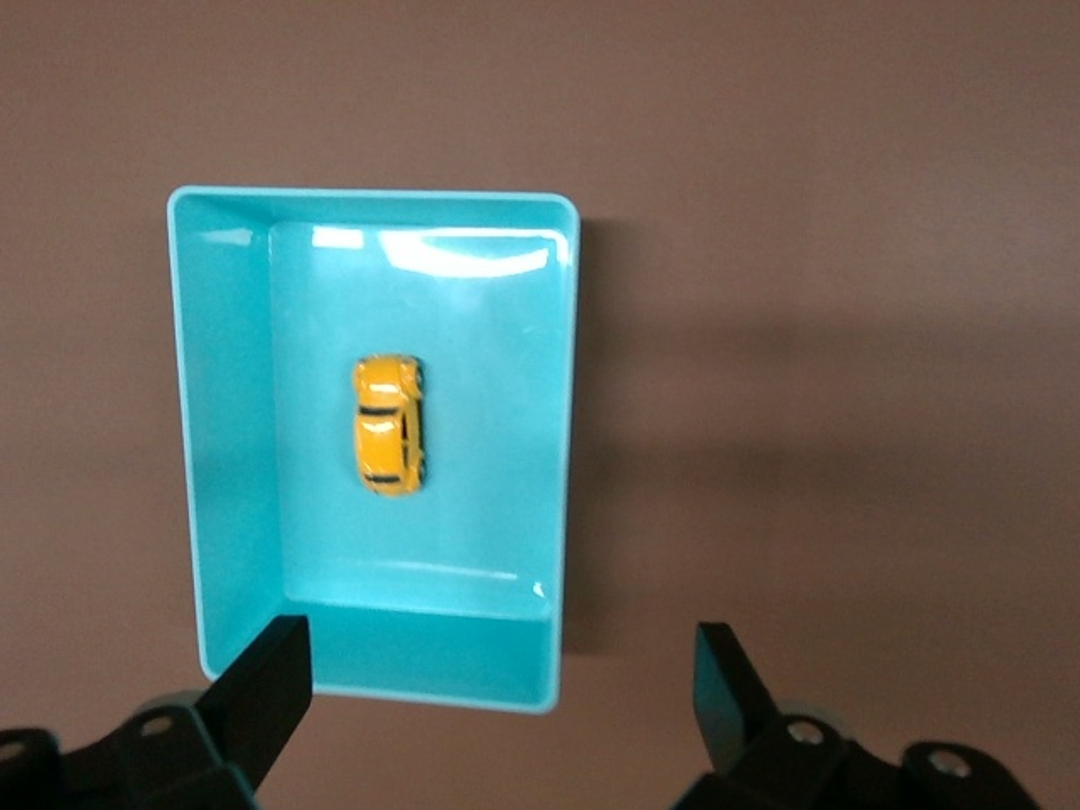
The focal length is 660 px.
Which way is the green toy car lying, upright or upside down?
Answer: The toy car is yellow-orange rather than green, and it is upright.
i need the depth for the car at (387, 426)
Use cm.
Answer: ~46.3 centimetres
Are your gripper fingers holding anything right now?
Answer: No, they're empty.
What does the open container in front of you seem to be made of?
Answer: It seems to be made of smooth, glossy plastic.
Check whether the car at (387, 426) measures more than 6.8 centimetres from side to side. True or false?
Answer: false
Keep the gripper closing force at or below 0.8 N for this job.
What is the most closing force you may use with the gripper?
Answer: The most closing force I may use is 0.8 N.
